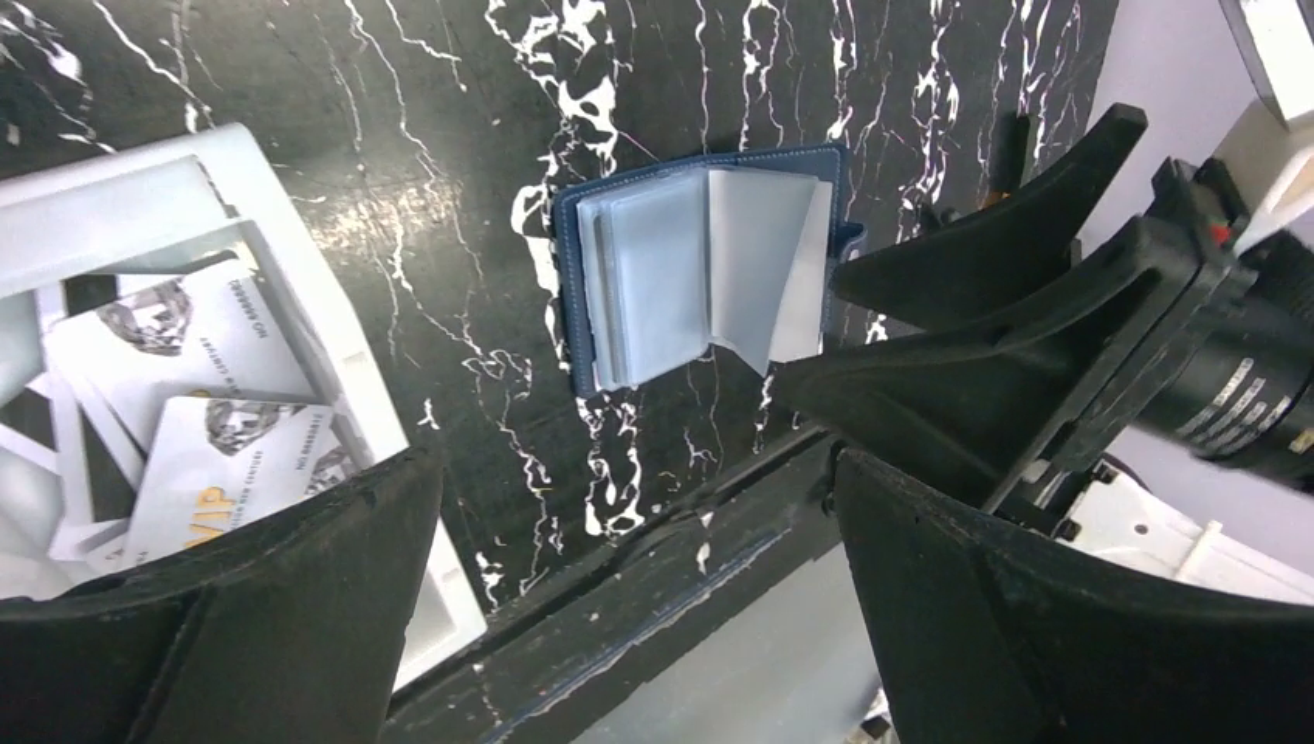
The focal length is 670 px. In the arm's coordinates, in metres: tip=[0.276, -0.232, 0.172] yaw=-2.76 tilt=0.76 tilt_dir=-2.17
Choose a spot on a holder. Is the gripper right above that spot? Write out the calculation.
Holder: at (659, 279)
Going straight down, the gripper lands at: (391, 276)
Error right in the picture ≈ 0.120 m
Error up in the picture ≈ -0.023 m
Picture right, in the arm's axes = (cos(yaw), sin(yaw)) = (cos(-2.76), sin(-2.76)) = (-0.928, -0.372)
Picture up, in the arm's axes = (-sin(yaw), cos(yaw)) = (0.372, -0.928)
Move = error right × picture right + error up × picture up = 0.120 × (-0.928, -0.372) + (-0.023) × (0.372, -0.928) = (-0.120, -0.023) m
New position = tip + move = (0.276, -0.232) + (-0.120, -0.023) = (0.156, -0.255) m
Distance to move = √((-0.120)² + (-0.023)²) = 0.122 m
Lined up (within 0.02 m)? 0.122 ≥ 0.02, so no
